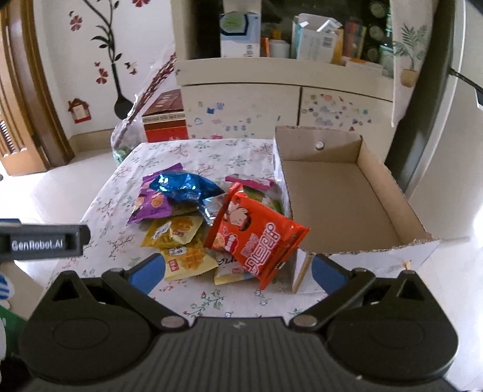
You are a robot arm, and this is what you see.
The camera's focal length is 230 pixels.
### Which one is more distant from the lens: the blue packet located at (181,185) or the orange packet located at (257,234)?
the blue packet

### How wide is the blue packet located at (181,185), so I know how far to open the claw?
41 millimeters

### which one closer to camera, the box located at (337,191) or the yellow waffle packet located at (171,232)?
the yellow waffle packet

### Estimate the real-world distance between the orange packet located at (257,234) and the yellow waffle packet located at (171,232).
124 millimeters

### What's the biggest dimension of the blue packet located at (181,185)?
93 millimeters

